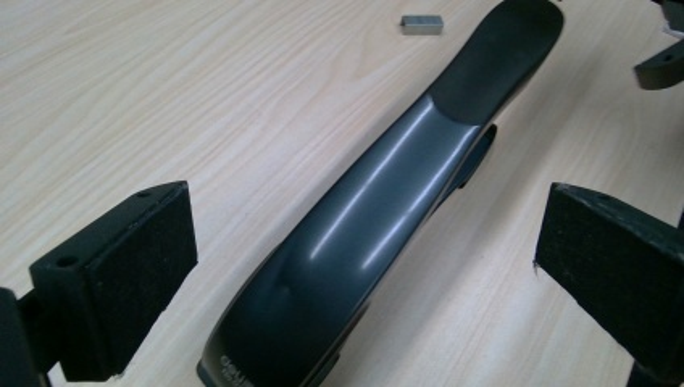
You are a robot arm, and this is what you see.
The spot at pixel x=578, y=352 is at a depth of 7.6 inches.
The z-distance from the camera to the spot at pixel x=329, y=94 is 10.2 inches.
The spot at pixel x=181, y=323 lies at roughly 7.1 inches from the camera.
